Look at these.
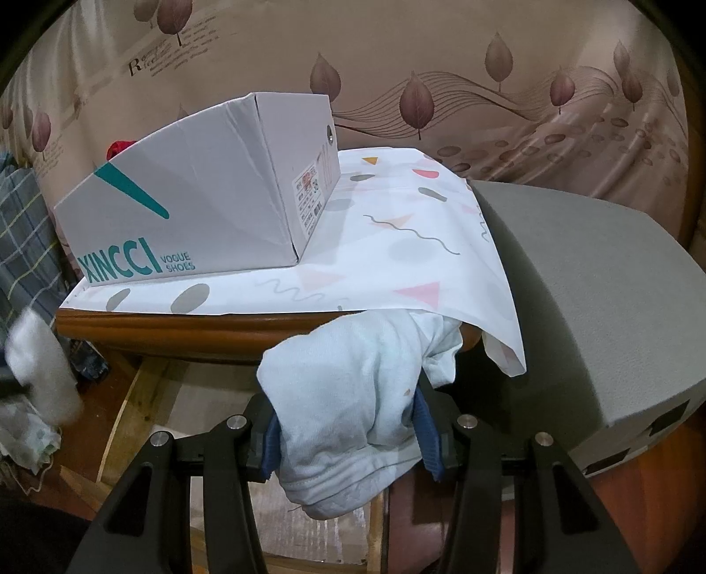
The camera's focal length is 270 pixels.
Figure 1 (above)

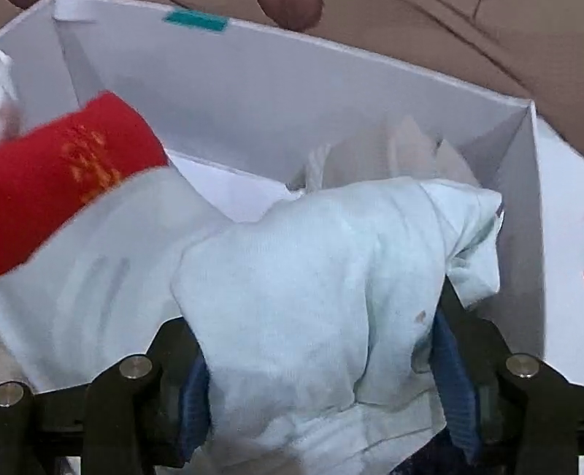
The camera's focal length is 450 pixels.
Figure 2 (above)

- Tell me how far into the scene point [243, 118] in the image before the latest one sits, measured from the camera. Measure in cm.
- 11 centimetres.
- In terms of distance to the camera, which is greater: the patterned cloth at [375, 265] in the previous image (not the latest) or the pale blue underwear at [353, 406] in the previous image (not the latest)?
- The patterned cloth.
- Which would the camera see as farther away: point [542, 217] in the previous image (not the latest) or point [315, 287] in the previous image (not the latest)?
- Point [542, 217] in the previous image (not the latest).
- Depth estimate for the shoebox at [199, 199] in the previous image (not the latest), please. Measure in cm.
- 15 centimetres.
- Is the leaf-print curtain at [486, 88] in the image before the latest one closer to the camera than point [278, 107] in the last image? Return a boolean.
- False
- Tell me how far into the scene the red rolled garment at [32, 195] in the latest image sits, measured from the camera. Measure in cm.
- 14 centimetres.
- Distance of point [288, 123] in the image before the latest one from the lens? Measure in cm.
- 16 centimetres.
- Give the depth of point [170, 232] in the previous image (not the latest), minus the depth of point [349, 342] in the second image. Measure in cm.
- 6 centimetres.
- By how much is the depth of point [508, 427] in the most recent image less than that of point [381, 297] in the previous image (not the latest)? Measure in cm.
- 8 centimetres.
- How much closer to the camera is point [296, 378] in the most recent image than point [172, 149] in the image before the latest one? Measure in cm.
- 2 centimetres.
